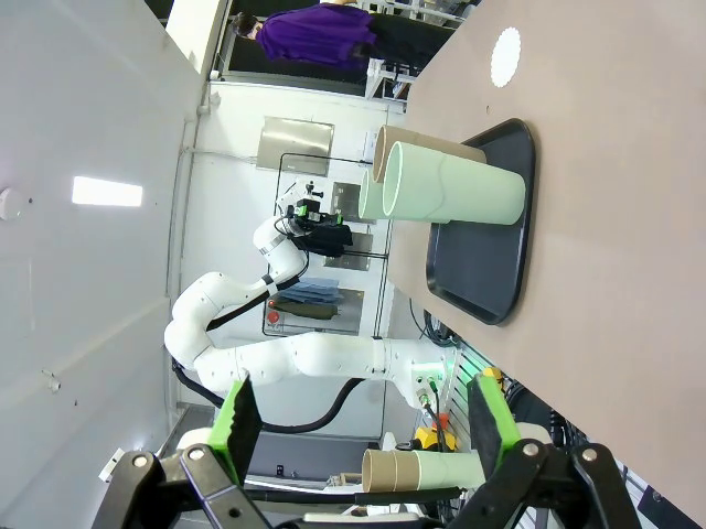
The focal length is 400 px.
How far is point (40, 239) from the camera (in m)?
1.683
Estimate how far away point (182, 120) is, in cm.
360.0
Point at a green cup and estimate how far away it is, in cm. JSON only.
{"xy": [459, 190], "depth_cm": 42.4}
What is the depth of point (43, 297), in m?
1.759
